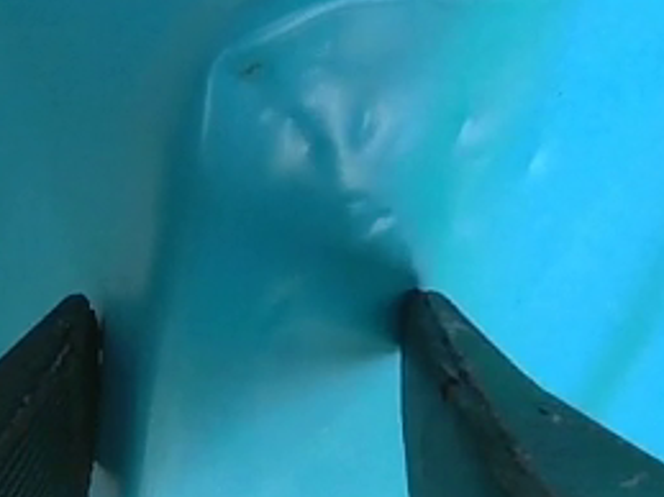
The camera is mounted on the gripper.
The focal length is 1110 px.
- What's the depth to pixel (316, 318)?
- About 5.4in
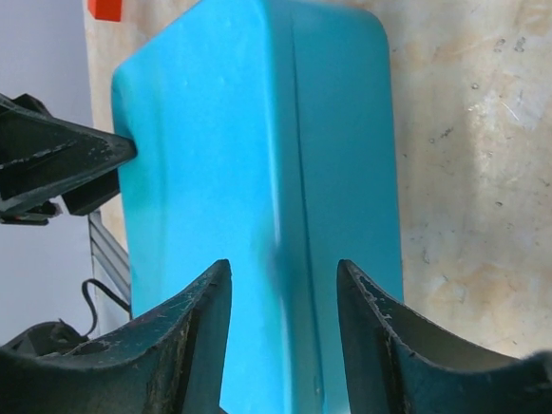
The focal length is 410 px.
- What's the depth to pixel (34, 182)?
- About 10.0in
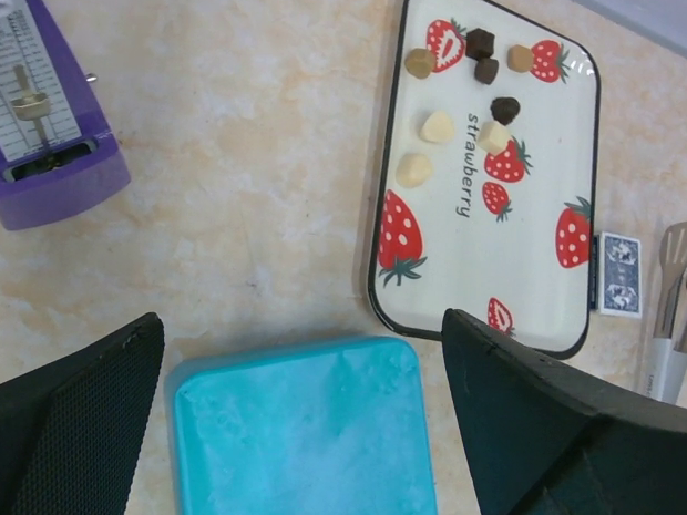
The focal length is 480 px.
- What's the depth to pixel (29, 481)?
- About 2.8in
